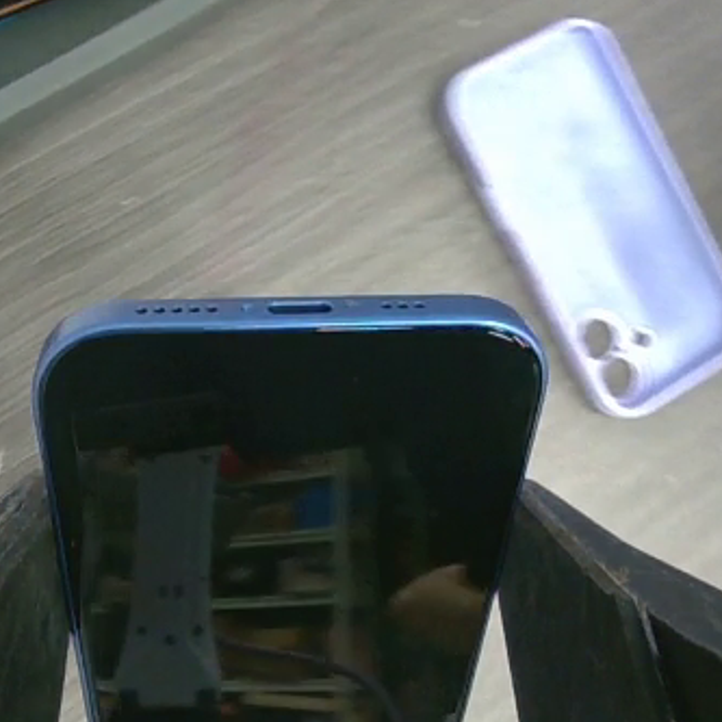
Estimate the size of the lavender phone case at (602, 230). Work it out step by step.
Physical size ≈ 15.4 cm
Endpoints: (511, 46), (683, 391)
Size in the image = √((683 - 511)² + (391 - 46)²) = 385 px
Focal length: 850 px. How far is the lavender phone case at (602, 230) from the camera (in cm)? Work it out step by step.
Distance = focal length × physical size / size in the image = 850 × 15.4 / 385 = 34.0 cm
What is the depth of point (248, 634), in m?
0.140
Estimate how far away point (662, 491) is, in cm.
34.6
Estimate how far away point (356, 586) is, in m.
0.137
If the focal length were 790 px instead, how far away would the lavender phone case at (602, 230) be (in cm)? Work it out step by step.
Distance = focal length × physical size / size in the image = 790 × 15.4 / 385 = 31.6 cm
